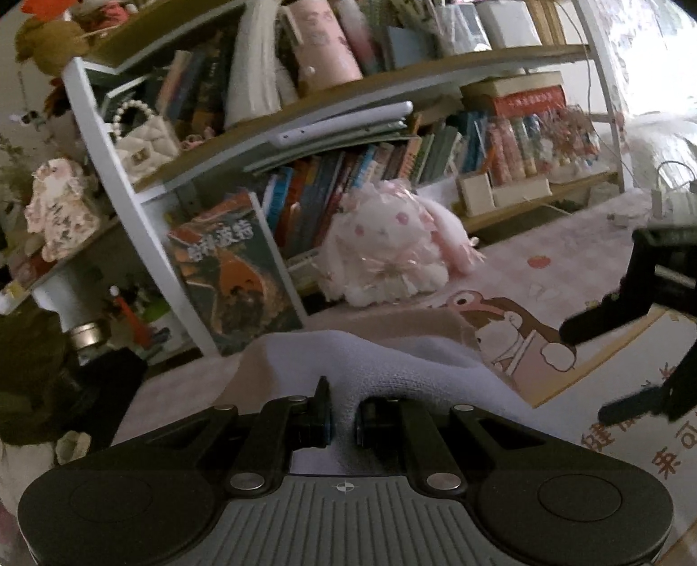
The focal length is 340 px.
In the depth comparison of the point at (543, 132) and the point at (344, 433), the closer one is the point at (344, 433).
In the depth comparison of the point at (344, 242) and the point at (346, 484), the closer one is the point at (346, 484).
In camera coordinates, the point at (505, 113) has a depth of 21.5 inches.
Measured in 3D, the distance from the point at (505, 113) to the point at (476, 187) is 7.3 inches.
